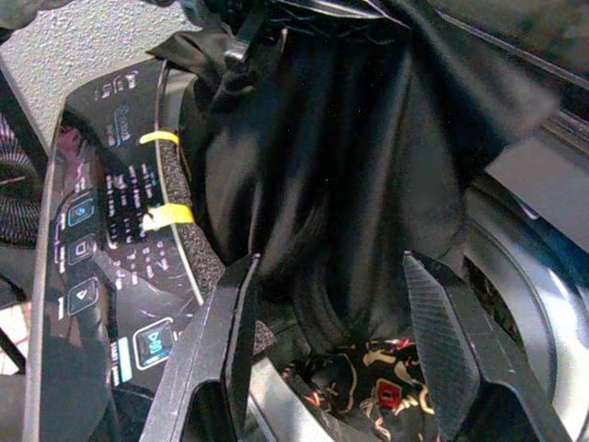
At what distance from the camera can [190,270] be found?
215 millimetres

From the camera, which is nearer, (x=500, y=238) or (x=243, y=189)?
(x=243, y=189)

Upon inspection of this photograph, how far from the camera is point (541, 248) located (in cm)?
36.7

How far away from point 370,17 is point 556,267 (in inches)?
12.37

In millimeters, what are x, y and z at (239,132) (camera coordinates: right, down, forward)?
(-36, -55, 241)

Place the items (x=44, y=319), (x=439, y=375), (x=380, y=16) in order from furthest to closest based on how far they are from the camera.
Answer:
(x=44, y=319) > (x=380, y=16) > (x=439, y=375)

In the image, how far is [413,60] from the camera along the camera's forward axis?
18.1cm

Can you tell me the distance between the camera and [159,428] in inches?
2.41

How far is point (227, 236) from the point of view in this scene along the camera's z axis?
27.2 centimetres

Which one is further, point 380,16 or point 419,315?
point 380,16

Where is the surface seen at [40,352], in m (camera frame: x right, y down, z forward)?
(-0.139, 0.074, 0.201)

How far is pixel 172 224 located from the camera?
236 mm

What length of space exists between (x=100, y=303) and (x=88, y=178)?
0.120m

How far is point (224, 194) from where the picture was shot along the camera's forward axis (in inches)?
10.32

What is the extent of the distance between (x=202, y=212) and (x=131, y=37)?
39.6 centimetres

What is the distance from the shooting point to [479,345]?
7.2cm

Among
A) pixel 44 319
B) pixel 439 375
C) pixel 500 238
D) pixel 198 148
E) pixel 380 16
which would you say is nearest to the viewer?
pixel 439 375

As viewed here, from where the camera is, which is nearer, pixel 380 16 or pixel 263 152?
pixel 380 16

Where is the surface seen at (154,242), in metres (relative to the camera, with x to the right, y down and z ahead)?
(-0.088, 0.017, 0.231)

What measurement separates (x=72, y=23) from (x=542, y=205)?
59.2 centimetres

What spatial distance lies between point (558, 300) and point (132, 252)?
1.212ft

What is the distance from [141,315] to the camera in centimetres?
19.9

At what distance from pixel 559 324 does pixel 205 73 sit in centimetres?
37.7
